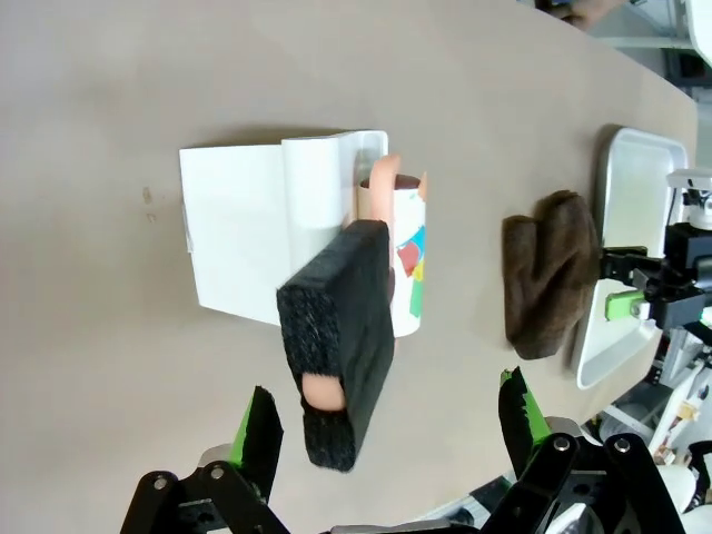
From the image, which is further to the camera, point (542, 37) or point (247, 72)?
point (542, 37)

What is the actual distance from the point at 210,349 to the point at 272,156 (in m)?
0.15

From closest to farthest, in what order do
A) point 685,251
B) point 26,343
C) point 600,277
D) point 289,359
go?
point 289,359
point 26,343
point 685,251
point 600,277

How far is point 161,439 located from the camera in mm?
270

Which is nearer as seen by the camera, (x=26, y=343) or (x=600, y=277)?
(x=26, y=343)

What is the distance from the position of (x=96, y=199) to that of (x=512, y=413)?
0.24m

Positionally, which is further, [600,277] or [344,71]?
[600,277]

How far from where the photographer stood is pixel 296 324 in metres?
0.13

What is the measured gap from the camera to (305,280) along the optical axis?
0.408ft

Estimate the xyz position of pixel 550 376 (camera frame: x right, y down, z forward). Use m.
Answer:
(0.253, 0.121, 0.500)

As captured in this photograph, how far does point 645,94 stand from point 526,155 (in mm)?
299

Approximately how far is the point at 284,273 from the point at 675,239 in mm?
368

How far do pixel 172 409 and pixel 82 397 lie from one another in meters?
0.07

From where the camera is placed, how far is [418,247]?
224 millimetres

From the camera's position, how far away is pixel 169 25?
0.602ft

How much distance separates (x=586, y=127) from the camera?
1.243ft

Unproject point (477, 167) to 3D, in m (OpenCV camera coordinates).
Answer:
(0.097, -0.103, 0.324)

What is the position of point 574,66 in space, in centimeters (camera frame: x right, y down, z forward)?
(22.4, -23.5, 34.2)

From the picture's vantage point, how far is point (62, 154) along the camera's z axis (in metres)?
0.18

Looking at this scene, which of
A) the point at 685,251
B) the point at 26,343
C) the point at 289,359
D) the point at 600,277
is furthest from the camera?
the point at 600,277

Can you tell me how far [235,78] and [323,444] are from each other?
21.0 cm

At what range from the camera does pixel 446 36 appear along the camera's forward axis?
0.27m

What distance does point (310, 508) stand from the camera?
37.1cm
